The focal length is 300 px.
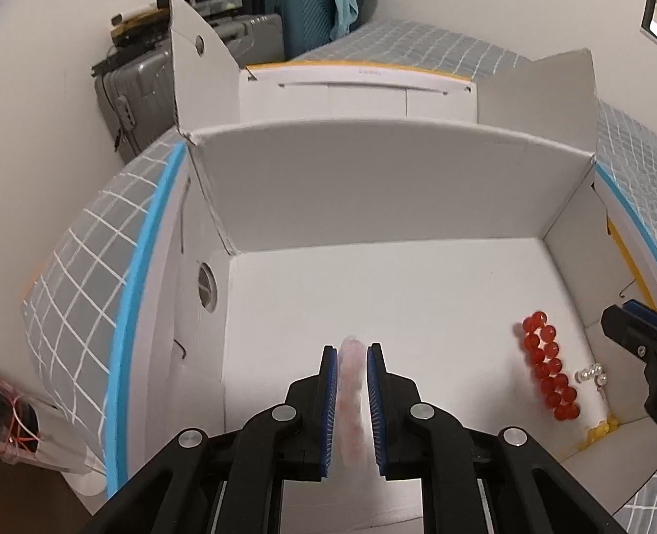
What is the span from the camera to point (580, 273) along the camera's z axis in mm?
218

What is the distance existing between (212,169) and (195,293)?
0.080 m

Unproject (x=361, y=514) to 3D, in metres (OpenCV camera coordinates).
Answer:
(0.018, 0.155, 0.143)

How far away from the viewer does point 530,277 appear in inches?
9.63

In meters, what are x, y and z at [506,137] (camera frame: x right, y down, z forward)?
(0.125, -0.096, 0.175)

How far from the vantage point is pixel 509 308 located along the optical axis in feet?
0.741

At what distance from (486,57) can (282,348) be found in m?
0.992

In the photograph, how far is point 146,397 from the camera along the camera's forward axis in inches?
3.73

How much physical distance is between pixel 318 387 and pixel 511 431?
6.0 cm

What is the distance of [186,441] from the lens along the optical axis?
61mm

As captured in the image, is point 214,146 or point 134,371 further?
point 214,146

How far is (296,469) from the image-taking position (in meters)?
0.061

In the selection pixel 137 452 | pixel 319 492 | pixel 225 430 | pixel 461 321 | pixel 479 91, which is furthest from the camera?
pixel 479 91

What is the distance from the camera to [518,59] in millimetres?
675

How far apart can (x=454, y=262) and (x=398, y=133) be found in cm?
13.2

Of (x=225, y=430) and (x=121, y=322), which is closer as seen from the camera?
(x=121, y=322)

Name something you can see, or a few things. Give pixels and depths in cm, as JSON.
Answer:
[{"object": "box", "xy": [375, 178], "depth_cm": 20.4}]

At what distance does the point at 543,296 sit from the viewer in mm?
232
